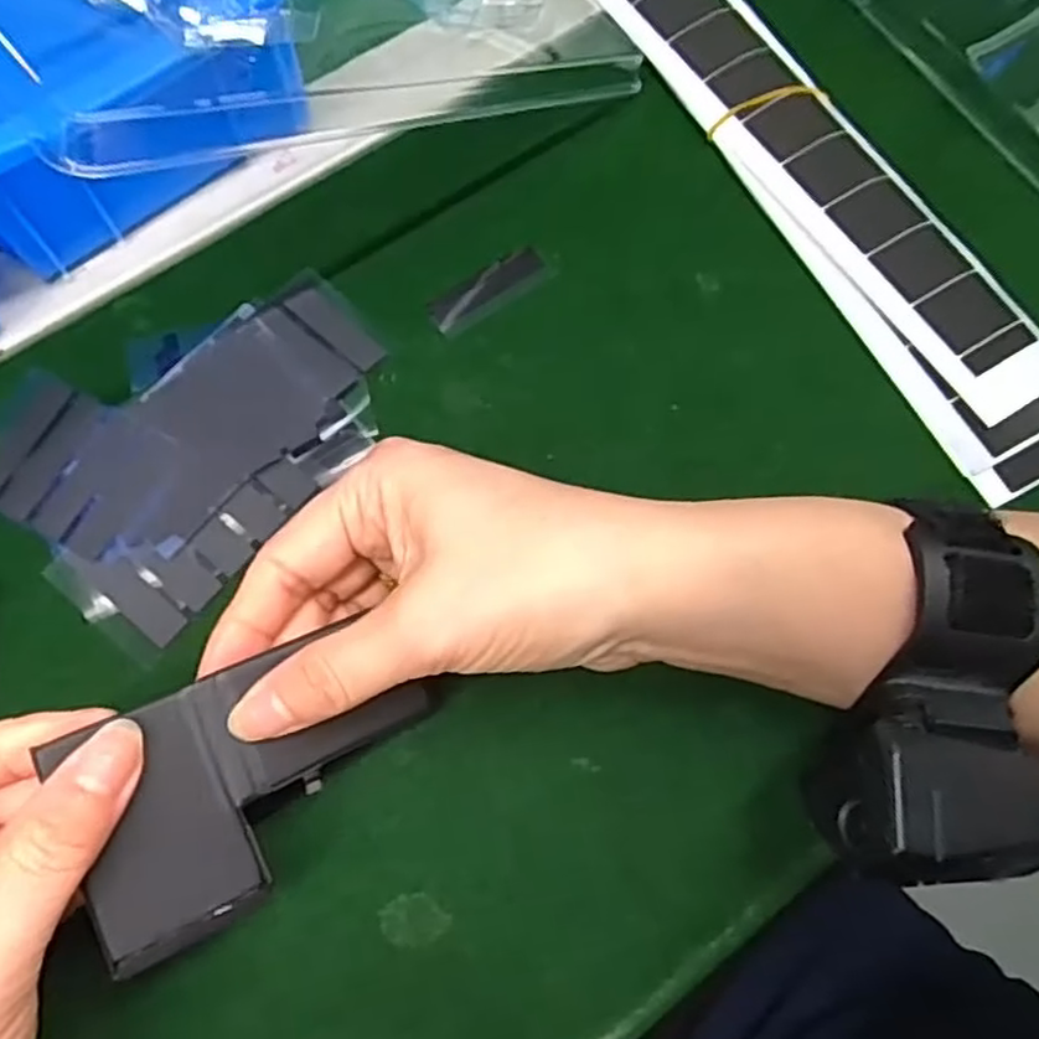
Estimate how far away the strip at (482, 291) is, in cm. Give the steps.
Endpoints: (434, 324), (543, 258)
Physical size ≈ 4.7 cm
Size in pixels = √((543 - 434)² + (324 - 258)²) = 127 px
Focal length ≈ 820 px
Depth = focal length × physical size / size in pixels = 820 × 4.7 / 127 = 30.3 cm
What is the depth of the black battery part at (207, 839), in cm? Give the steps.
Endpoints: (350, 621), (90, 915)
Physical size ≈ 10.2 cm
Size in pixels = √((350 - 90)² + (915 - 621)²) = 392 px
Depth = focal length × physical size / size in pixels = 820 × 10.2 / 392 = 21.3 cm
